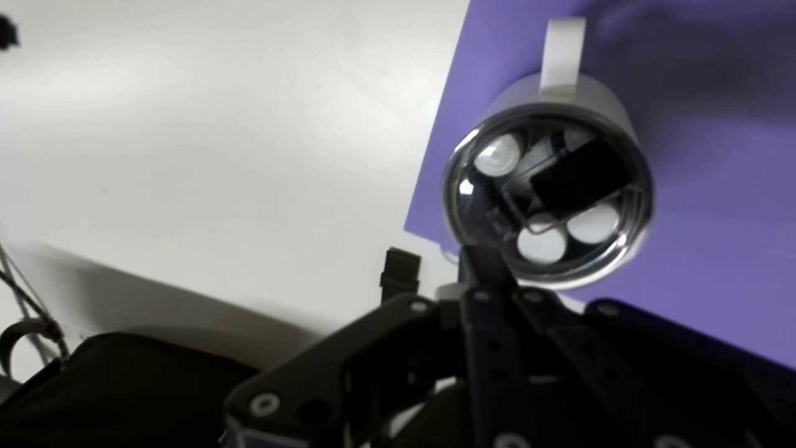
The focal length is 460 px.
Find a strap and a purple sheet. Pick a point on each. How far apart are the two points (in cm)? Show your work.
Strap: at (399, 282), depth ≈ 36.1 cm
Purple sheet: at (692, 58), depth ≈ 23.6 cm
Gap in the image plane ≈ 20.0 cm
Depth gap = 36.1 - 23.6 = 12.5 cm
Straight-line distance = sqrt(gap in the image plane^2 + depth gap^2) = sqrt(20.0^2 + 12.5^2) = 23.6 cm
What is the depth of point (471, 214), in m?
0.208
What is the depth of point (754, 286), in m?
0.276
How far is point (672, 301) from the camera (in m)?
0.297
